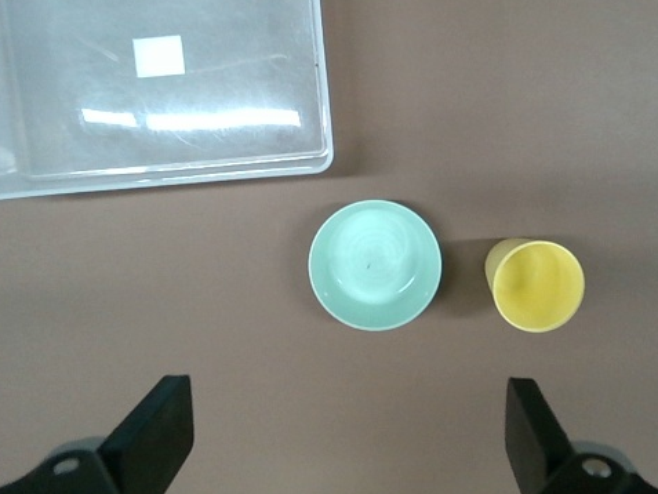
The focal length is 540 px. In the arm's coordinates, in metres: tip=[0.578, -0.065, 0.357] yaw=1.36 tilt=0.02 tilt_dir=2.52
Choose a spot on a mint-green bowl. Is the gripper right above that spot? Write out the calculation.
Mint-green bowl: at (375, 260)
Spot straight below the gripper: (369, 247)
Offset right in the image ~ 0.006 m
Offset up in the image ~ -0.013 m
Image right, in the arm's axes = (cos(yaw), sin(yaw)) = (cos(1.36), sin(1.36)) = (0.209, 0.978)
Image up, in the arm's axes = (-sin(yaw), cos(yaw)) = (-0.978, 0.209)
Move = offset right * image right + offset up * image up = 0.006 * (0.209, 0.978) + (-0.013) * (-0.978, 0.209) = (0.014, 0.003) m
Target = tip + move = (0.578, -0.065) + (0.014, 0.003) = (0.592, -0.062) m
Distance to move = sqrt(0.014**2 + 0.003**2) = 0.014 m
Lined up (within 0.02 m)? 0.014 < 0.02, so yes
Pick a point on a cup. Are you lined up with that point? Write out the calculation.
Cup: at (535, 278)
Spot straight below the gripper: (369, 247)
Offset right in the image ~ 0.160 m
Offset up in the image ~ -0.032 m
Image right, in the arm's axes = (cos(yaw), sin(yaw)) = (cos(1.36), sin(1.36)) = (0.209, 0.978)
Image up, in the arm's axes = (-sin(yaw), cos(yaw)) = (-0.978, 0.209)
Move = offset right * image right + offset up * image up = 0.160 * (0.209, 0.978) + (-0.032) * (-0.978, 0.209) = (0.065, 0.150) m
Target = tip + move = (0.578, -0.065) + (0.065, 0.150) = (0.643, 0.085) m
Distance to move = sqrt(0.065**2 + 0.150**2) = 0.163 m
Lined up (within 0.02 m)? 0.163 >= 0.02, so no
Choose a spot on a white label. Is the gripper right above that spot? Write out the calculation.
White label: at (159, 55)
Spot straight below the gripper: (369, 247)
Offset right in the image ~ -0.193 m
Offset up in the image ~ 0.187 m
Image right, in the arm's axes = (cos(yaw), sin(yaw)) = (cos(1.36), sin(1.36)) = (0.209, 0.978)
Image up, in the arm's axes = (-sin(yaw), cos(yaw)) = (-0.978, 0.209)
Move = offset right * image right + offset up * image up = -0.193 * (0.209, 0.978) + 0.187 * (-0.978, 0.209) = (-0.223, -0.150) m
Target = tip + move = (0.578, -0.065) + (-0.223, -0.150) = (0.355, -0.215) m
Distance to move = sqrt((-0.223)**2 + (-0.150)**2) = 0.269 m
Lined up (within 0.02 m)? 0.269 >= 0.02, so no
